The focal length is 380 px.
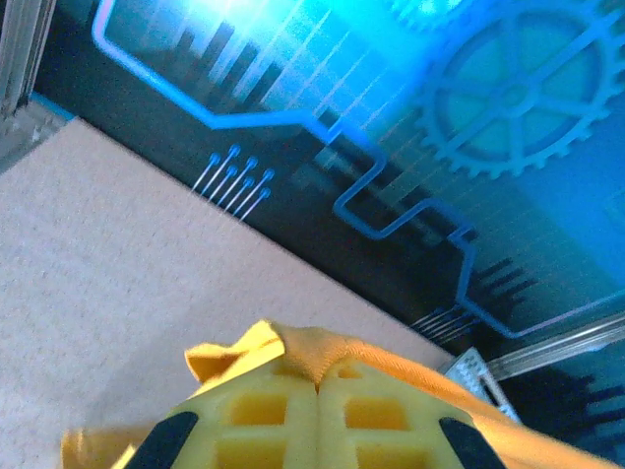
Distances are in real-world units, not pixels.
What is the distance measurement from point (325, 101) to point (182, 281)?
36.1 centimetres

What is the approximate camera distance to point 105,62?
1.923ft

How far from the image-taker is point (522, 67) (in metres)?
0.533

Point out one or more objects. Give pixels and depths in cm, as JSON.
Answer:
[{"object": "cloth", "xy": [322, 354], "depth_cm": 8.7}]

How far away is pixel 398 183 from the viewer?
683 mm

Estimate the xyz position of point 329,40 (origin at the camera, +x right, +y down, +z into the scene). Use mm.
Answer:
(24, -273, 536)

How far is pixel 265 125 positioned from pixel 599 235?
0.647 m

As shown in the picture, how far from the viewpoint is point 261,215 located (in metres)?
0.762

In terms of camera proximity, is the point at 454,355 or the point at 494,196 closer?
the point at 494,196

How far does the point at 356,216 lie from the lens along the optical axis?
74.1 cm

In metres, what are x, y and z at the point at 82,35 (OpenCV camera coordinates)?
(-0.343, -0.296, 0.563)

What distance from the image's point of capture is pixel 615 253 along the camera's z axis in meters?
0.733

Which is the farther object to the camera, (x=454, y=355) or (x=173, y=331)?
(x=454, y=355)

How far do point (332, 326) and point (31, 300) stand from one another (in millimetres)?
503

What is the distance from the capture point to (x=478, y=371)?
35.68 inches

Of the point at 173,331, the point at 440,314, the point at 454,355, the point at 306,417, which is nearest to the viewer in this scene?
the point at 306,417

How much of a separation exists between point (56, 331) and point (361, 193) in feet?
1.666

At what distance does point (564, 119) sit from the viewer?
0.576 metres
